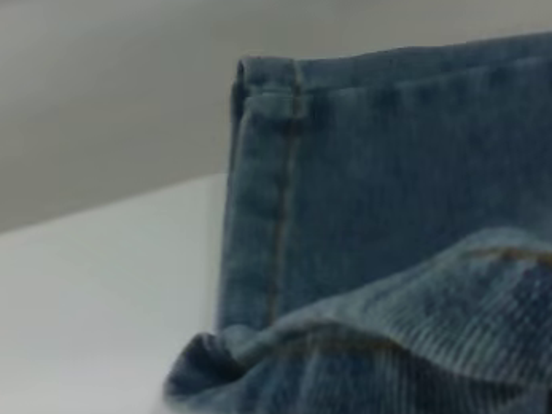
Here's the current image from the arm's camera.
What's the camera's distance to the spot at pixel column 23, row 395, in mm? The depth is 277 millimetres.
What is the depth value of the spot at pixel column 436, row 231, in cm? 29.4 centimetres, roughly.
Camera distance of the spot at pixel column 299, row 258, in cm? It's 29.2 centimetres away.
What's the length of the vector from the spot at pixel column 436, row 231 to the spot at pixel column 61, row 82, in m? Roughly 0.134 metres.
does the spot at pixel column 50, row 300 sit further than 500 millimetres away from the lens No
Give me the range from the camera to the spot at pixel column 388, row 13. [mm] The depth is 338 millimetres.
